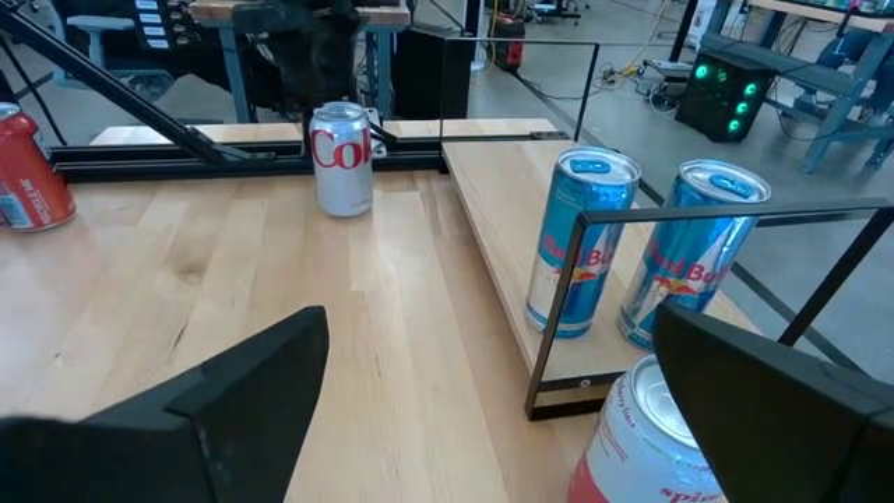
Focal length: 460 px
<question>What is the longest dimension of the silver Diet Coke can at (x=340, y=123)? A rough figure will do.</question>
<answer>13 cm.</answer>
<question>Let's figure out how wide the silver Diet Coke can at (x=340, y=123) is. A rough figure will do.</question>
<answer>6 cm.</answer>
